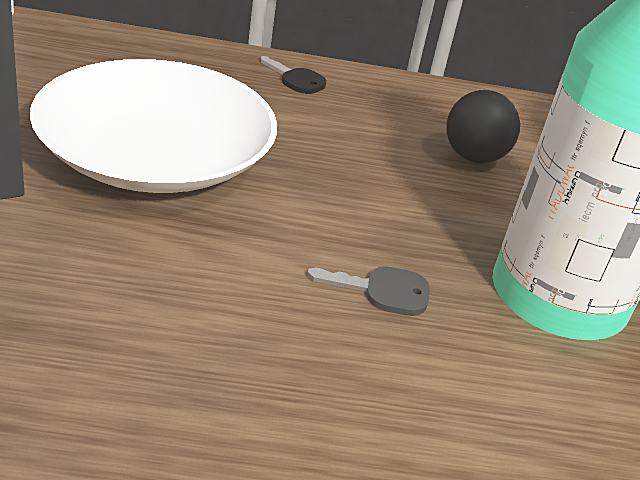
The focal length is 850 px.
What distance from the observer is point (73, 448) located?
0.284 meters

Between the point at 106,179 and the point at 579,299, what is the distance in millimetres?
210

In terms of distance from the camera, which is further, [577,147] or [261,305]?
[261,305]

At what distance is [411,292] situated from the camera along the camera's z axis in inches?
14.59

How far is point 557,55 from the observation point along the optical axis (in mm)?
2626

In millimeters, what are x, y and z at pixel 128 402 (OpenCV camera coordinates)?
(-68, 58, 303)

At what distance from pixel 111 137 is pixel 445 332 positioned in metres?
0.197

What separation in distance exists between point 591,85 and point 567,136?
2.3 centimetres

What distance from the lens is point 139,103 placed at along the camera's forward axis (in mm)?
455

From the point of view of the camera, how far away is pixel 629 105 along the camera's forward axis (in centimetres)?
30.4

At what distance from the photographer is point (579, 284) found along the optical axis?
1.149 feet

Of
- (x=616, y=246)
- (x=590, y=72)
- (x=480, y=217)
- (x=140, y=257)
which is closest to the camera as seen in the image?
(x=590, y=72)

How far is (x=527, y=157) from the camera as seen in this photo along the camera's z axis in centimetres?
48.8

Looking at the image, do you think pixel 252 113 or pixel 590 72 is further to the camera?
pixel 252 113

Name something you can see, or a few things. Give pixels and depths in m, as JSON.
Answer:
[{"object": "key", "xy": [383, 288], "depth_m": 0.370}]

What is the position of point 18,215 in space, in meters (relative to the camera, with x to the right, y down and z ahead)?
(-0.134, -0.011, 0.377)

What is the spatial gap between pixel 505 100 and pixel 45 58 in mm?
263

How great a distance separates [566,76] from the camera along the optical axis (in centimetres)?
32.9
